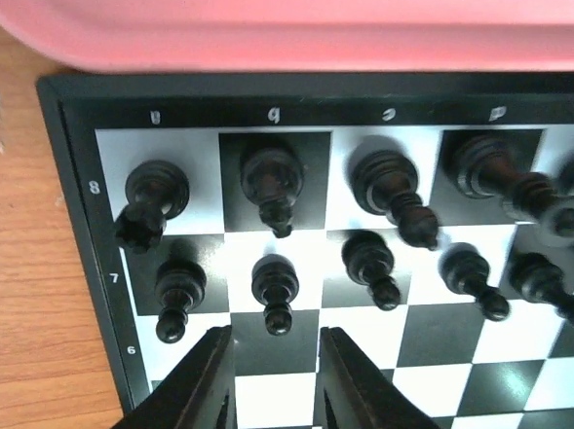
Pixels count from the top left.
**Question:** More than 5.4 centimetres between the camera and the black pawn near [275, 289]?
**Answer:** Yes.

**Question:** How distant is the pink tray near [308, 17] from the black pawn near [275, 289], in cm? A rough figure will do. Spell it out.
**Answer:** Eight centimetres.

**Question:** So how far away from us is the spot at pixel [559, 133] in this picture, in cm? A rough figure will do. Spell it out.
**Answer:** Eleven centimetres.

**Question:** depth from camera for the spot at pixel [38, 89]
Use cm. A rough figure will do. Spell it out.
**Answer:** Ten centimetres.

**Question:** How much further away from here is the spot at pixel [552, 376] than the pink tray near [308, 17], in cm? A rough figure will do. Spell it out.
**Answer:** Six centimetres.

**Question:** is the spot at pixel [451, 340] closer than 36 centimetres to the camera
**Answer:** Yes.

**Question:** Guess how far the spot at pixel [533, 278] is from the lens. Use cm. A rough figure will do. Spell it out.
**Answer:** Thirteen centimetres.

**Question:** Does the spot at pixel [54, 189] lie beyond 20 centimetres of the camera?
**Answer:** No.

